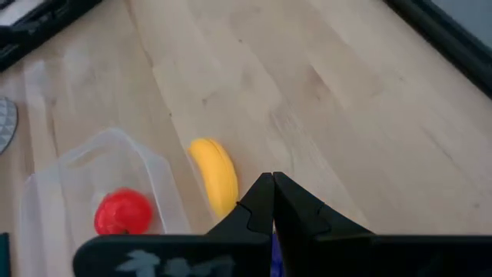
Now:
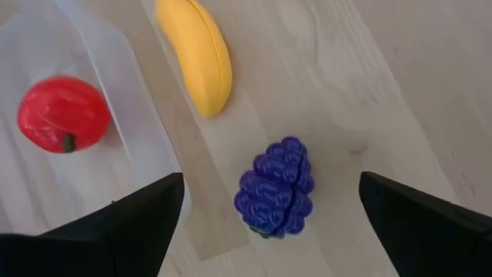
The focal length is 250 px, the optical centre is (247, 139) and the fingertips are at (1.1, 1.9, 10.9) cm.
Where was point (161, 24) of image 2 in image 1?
[192, 154]
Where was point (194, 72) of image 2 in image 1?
[214, 186]
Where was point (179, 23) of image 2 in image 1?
[205, 156]
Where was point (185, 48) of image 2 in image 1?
[209, 171]
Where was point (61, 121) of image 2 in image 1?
[122, 220]
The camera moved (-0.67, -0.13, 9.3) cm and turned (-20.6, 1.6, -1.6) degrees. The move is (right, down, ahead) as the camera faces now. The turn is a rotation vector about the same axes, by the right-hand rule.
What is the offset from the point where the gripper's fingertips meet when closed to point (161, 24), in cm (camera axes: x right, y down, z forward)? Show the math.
In image 1: (192, 154)
Lens distortion: small
Without the rotation = (192, 154) rotated by (20.6, -1.6, 1.6) degrees = (183, 60)
Shift in y = 60 - 24 = 36 px
Pixels from centre = 60 - 139 = -79 px
Depth = (focal length * move down - pixels from centre * move ahead) / shift = (250 * (-0.13) - (-79) * 9.3) / 36 = (-32.5 - (-734.7)) / 36 = 702.2 / 36 = 19.5 cm
Right of the camera ~ -6.8 cm
Down from the camera ~ -9.1 cm
From the fingertips = (right, down, depth) - fingertips = (-6.8, -9.1, 19.5) - (1.1, 1.9, 10.9) = (-7.9, -11.0, 8.6) cm
Between the fingers? no
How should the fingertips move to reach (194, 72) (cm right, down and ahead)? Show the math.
In image 1: (214, 186)
Lens distortion: small
Without the rotation = (214, 186) rotated by (20.6, -1.6, 1.6) degrees = (207, 94)
Shift in y = 94 - 72 = 22 px
Pixels from centre = 94 - 139 = -45 px
Depth = (focal length * move down - pixels from centre * move ahead) / shift = (250 * (-0.13) - (-45) * 9.3) / 22 = (-32.5 - (-418.5)) / 22 = 386 / 22 = 17.5 cm
Right of the camera = (x - centre x) * depth / focal length = (194 - 247) * 17.5 / 250 = -3.7 cm
Down from the camera = (y - centre y) * depth / focal length = (72 - 139) * 17.5 / 250 = -4.7 cm
From the fingertips = (right, down, depth) - fingertips = (-3.7, -4.7, 17.5) - (1.1, 1.9, 10.9) = (-4.8, -6.6, 6.6) cm
Between the fingers? no
